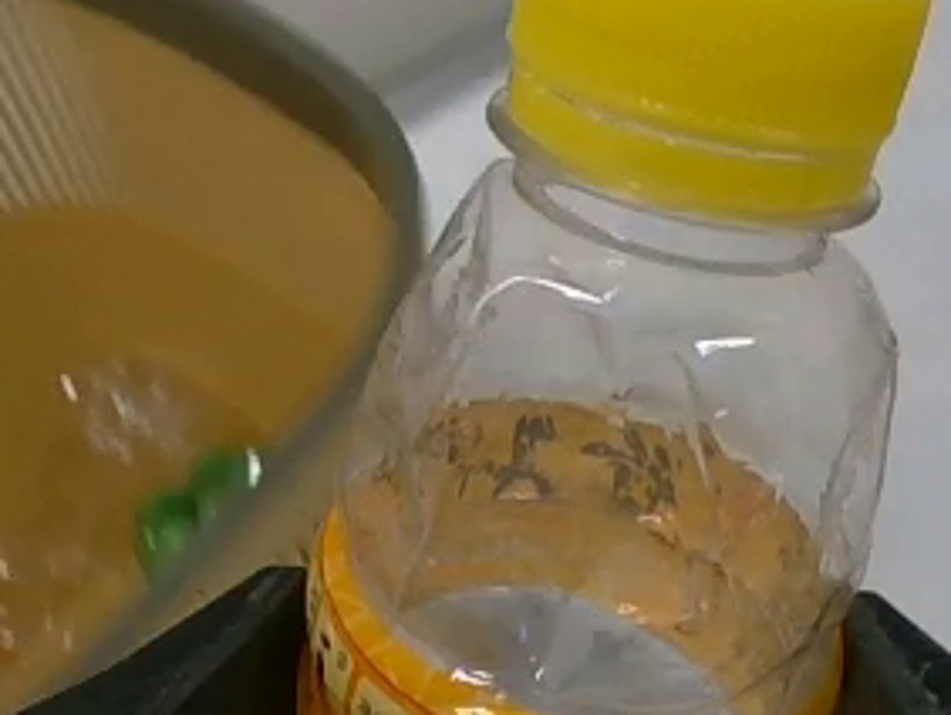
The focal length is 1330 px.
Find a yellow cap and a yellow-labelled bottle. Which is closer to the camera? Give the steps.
Yellow cap: at (713, 48), depth ≈ 9.5 cm
Yellow-labelled bottle: at (595, 548), depth ≈ 11.6 cm
Compare the depths: 9.5 < 11.6
Closer to the camera: yellow cap
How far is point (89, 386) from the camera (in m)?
0.464
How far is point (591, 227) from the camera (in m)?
0.111
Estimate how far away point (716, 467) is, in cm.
11.8
